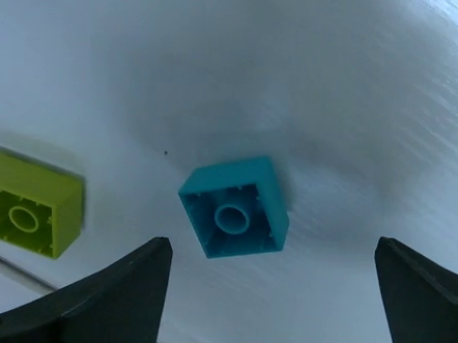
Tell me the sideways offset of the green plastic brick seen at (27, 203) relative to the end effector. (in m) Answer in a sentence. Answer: Lining my fingers up with the green plastic brick seen at (27, 203) takes a sideways move of 0.102 m left.
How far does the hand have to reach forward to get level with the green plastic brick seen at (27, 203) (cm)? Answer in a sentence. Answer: To be level with the green plastic brick seen at (27, 203), the gripper must still advance 2.5 cm.
